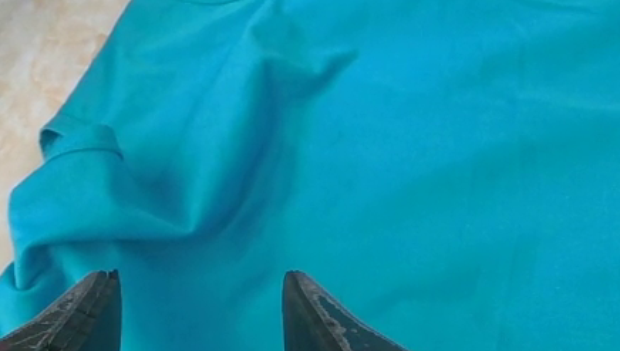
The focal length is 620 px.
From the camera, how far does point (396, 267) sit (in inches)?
12.04

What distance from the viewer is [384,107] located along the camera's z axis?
350 millimetres

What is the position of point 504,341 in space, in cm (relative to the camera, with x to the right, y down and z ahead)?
(8.3, 7.2, 27.9)

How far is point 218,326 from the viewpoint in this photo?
11.99 inches

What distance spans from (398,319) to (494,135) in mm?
105

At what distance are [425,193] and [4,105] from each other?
318 mm

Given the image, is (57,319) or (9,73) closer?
(57,319)

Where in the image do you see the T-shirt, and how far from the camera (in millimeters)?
(492,139), 325 millimeters

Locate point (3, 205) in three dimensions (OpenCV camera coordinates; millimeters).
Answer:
(-209, 20, 394)

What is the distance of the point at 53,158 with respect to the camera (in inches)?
10.52

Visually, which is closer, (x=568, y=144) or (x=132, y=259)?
(x=132, y=259)

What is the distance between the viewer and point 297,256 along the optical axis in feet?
1.051

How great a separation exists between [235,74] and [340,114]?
0.063 m

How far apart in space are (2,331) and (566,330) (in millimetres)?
248

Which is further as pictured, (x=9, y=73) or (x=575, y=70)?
(x=9, y=73)

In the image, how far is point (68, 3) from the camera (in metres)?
0.475

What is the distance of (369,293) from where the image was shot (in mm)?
303

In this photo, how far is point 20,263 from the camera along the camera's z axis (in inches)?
9.94
